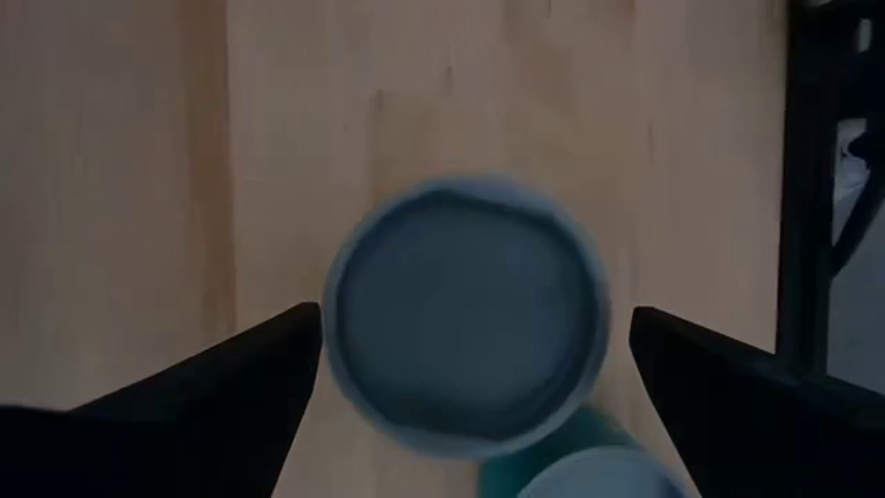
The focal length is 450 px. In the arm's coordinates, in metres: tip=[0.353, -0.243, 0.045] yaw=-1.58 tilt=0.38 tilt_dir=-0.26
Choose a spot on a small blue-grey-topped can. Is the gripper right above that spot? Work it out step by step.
Small blue-grey-topped can: pixel (468, 332)
Where the gripper would land: (485, 330)
Gap right in the picture ≈ -0.005 m
Gap up in the picture ≈ 0.000 m
Picture right, in the arm's axes = (cos(yaw), sin(yaw)) = (cos(-1.58), sin(-1.58)) = (-0.009, -1.000)
Picture up, in the arm's axes = (-sin(yaw), cos(yaw)) = (1.000, -0.009)
Move = gap right * picture right + gap up * picture up = -0.005 * (-0.009, -1.000) + 0.000 * (1.000, -0.009) = (0.000, 0.005) m
Goal = tip + move = (0.353, -0.243) + (0.000, 0.005) = (0.353, -0.238) m
Length of the move = sqrt(0.000^2 + 0.005^2) = 0.005 m
Lined up (within 0.02 m)? 0.005 < 0.02, so yes
